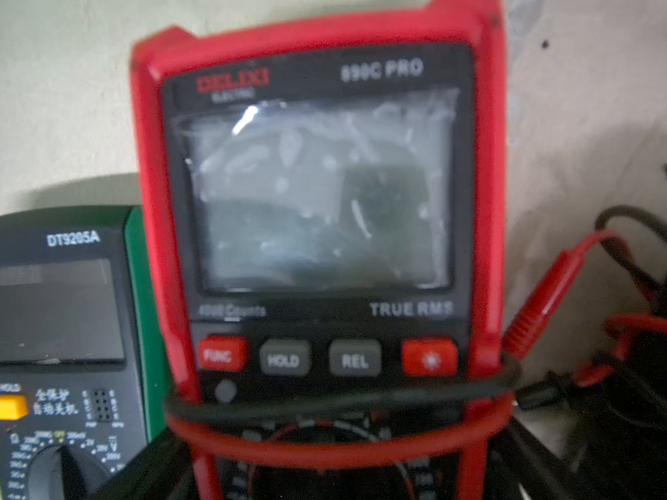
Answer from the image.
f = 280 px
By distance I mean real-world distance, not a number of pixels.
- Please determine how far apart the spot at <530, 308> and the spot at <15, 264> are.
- about 17.9 cm
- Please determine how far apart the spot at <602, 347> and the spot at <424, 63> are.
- about 11.6 cm
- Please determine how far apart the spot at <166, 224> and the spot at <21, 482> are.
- about 13.3 cm
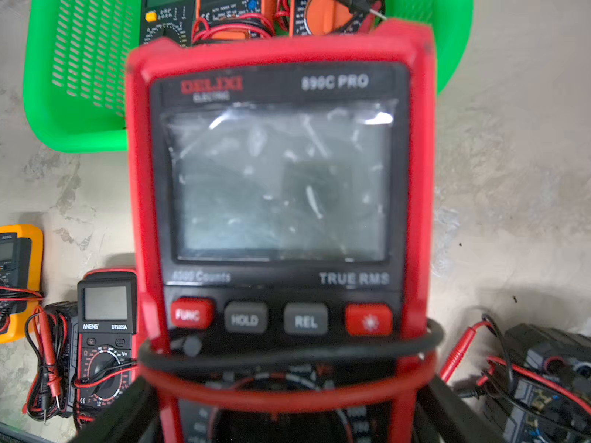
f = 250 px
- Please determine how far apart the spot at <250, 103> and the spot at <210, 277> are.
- about 4.6 cm
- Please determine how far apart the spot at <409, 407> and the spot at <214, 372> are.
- about 5.4 cm
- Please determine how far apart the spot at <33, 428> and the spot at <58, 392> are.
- about 13.9 cm
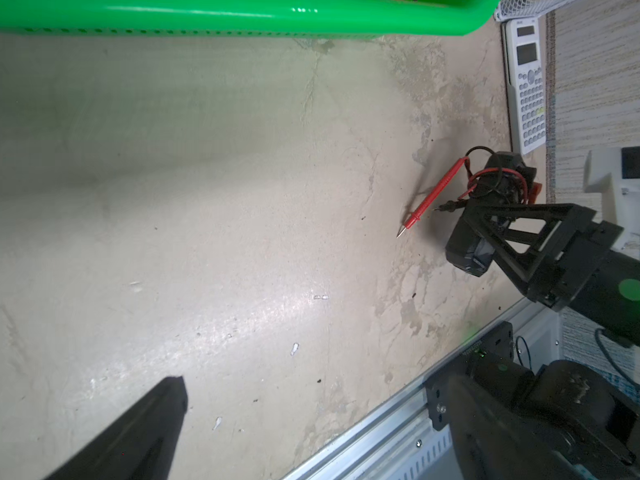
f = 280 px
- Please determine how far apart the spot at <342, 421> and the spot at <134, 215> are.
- about 26.5 cm
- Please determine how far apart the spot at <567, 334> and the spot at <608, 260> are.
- about 46.1 cm
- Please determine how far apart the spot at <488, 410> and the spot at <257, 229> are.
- about 18.0 cm
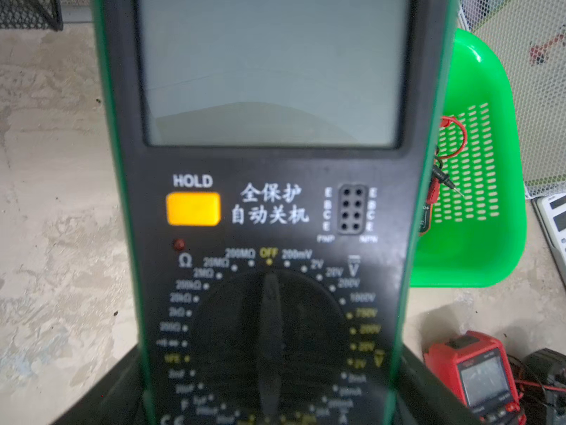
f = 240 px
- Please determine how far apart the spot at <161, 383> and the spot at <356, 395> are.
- about 5.2 cm
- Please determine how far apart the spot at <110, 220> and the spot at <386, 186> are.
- about 28.9 cm
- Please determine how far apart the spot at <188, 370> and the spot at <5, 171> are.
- about 32.2 cm
